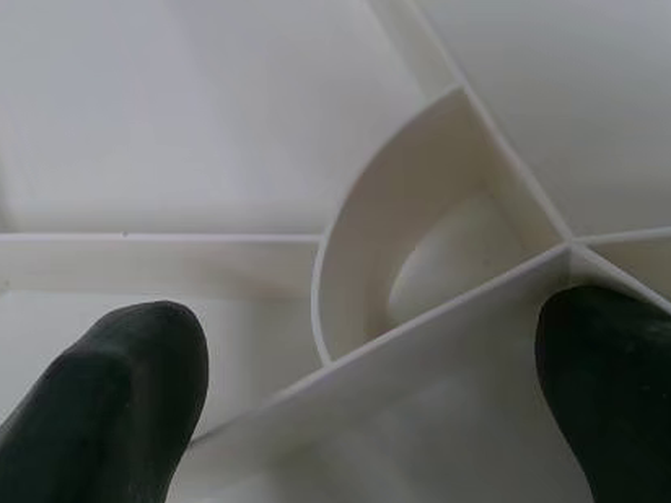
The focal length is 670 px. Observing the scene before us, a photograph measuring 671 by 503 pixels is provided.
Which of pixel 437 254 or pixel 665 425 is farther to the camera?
pixel 437 254

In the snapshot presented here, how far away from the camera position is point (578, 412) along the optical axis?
86mm

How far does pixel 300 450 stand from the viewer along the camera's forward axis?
114 mm

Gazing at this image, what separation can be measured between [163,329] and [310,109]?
0.233 feet

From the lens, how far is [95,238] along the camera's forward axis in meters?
0.132

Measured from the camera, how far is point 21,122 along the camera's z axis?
181 millimetres

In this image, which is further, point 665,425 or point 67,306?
point 67,306

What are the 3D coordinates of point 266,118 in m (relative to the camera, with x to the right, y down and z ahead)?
(-0.015, -0.030, 0.148)

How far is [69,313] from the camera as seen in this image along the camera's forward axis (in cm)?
14.4

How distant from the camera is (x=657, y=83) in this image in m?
0.119

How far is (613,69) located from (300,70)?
0.064m

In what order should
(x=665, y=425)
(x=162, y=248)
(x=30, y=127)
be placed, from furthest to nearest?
(x=30, y=127) > (x=162, y=248) > (x=665, y=425)

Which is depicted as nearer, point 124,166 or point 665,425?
point 665,425

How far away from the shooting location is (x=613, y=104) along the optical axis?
0.119 metres

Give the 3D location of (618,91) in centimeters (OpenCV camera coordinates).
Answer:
(5.0, -2.8, 12.0)

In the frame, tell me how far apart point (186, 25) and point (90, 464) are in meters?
0.135

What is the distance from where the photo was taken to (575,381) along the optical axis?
86 millimetres

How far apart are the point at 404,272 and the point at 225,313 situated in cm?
3.6

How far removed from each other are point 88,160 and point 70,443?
11.9 cm

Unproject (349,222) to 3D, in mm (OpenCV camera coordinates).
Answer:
(2, -5, 110)

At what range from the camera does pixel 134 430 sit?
6.9 centimetres

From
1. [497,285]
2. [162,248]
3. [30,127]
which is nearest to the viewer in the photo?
[497,285]
